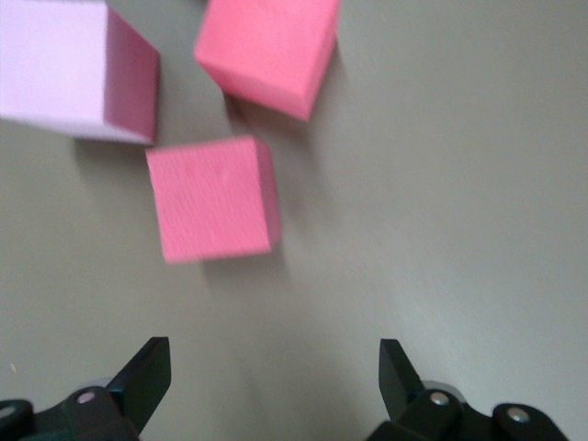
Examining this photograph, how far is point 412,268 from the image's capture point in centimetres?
24.8

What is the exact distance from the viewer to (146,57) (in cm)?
22.6

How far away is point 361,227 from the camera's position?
24.7cm

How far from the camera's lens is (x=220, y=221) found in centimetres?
19.2

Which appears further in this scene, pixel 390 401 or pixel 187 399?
pixel 187 399

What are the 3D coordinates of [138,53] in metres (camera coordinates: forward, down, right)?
(0.215, -0.104, -0.097)

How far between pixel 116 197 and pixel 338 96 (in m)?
0.17

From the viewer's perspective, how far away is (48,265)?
26.1cm

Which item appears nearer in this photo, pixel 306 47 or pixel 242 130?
pixel 306 47

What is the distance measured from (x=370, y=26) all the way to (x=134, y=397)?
0.799ft

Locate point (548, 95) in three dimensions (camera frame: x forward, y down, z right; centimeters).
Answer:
(23.2, -8.5, 16.5)

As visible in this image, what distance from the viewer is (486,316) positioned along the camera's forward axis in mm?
249

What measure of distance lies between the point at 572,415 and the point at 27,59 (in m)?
0.41

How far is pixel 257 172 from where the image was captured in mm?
188

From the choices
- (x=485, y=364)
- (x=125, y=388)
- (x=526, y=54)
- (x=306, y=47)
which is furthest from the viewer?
(x=485, y=364)

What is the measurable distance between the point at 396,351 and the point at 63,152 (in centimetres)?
25.5

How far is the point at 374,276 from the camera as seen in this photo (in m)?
0.25

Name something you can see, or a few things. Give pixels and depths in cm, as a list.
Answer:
- pink block [69, 68]: 18.5 cm
- red block [214, 197]: 19.1 cm
